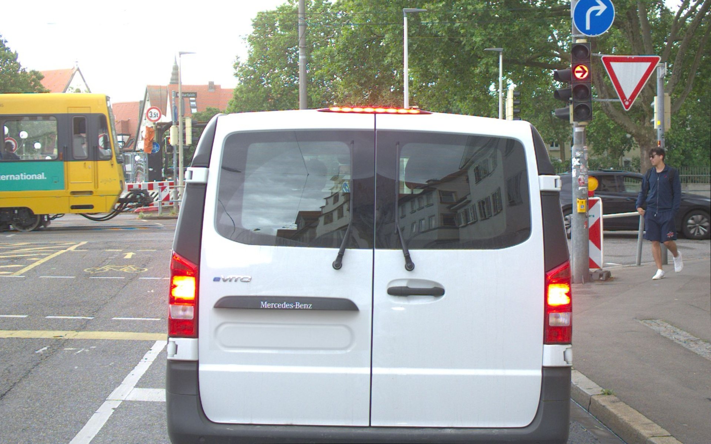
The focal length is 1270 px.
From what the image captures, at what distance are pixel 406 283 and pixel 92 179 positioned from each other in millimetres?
27178

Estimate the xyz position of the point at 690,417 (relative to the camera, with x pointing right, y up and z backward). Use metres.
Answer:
(2.13, -1.26, -8.00)

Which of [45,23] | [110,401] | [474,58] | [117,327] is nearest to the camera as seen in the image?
[110,401]

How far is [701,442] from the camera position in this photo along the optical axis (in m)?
7.32

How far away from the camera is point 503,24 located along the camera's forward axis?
137 feet

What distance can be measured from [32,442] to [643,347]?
19.2ft

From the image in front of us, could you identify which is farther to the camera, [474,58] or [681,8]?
[474,58]

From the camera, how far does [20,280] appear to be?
689 inches

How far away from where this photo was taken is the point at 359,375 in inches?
216

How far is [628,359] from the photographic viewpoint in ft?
34.4

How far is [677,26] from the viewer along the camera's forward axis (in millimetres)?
52007

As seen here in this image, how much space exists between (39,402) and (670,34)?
150 feet

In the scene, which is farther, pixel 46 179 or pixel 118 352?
pixel 46 179

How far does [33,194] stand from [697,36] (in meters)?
26.4

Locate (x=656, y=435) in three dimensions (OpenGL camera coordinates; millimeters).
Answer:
(1794, -1280, -7503)

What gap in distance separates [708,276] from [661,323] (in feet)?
17.5

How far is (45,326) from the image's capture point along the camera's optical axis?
12.8 meters

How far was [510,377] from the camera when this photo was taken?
17.9 ft

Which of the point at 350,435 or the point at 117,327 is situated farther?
the point at 117,327

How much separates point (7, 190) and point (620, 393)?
24.8 metres

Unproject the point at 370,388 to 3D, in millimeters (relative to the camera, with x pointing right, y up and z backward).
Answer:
(73, -729, -5436)

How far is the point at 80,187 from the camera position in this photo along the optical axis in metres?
31.7

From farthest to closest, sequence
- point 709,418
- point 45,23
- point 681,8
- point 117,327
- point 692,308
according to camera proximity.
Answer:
point 681,8 > point 45,23 > point 692,308 > point 117,327 > point 709,418
